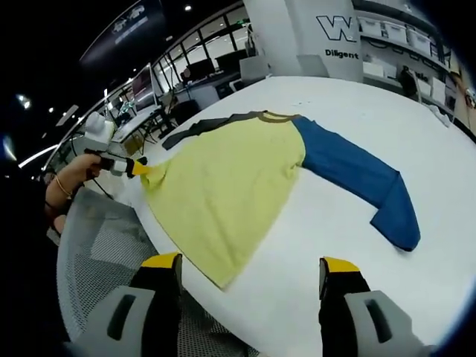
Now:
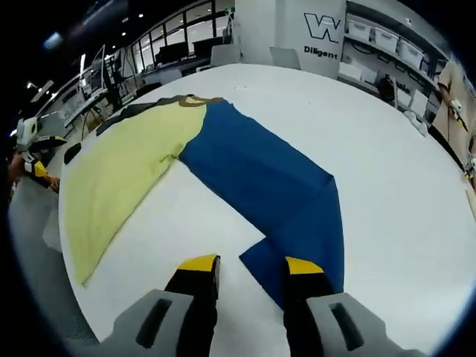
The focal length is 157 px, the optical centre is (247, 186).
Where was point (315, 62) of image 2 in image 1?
[339, 65]
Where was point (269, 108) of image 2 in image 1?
[340, 123]
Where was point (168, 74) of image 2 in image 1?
[202, 91]
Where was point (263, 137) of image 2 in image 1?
[352, 148]
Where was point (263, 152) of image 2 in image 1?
[357, 158]
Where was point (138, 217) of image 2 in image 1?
[290, 211]
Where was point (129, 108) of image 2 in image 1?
[202, 124]
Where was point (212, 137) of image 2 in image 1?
[318, 149]
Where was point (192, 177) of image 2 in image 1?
[320, 178]
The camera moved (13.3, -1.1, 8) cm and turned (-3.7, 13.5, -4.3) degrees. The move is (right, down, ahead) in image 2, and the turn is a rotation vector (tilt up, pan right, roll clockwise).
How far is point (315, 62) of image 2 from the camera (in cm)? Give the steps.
In image 1: (339, 65)
Lens distortion: too large to triangulate
Depth ≈ 164.3 cm
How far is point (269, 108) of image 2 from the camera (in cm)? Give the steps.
In image 1: (340, 123)
Lens distortion: too large to triangulate
Depth ≈ 30.5 cm
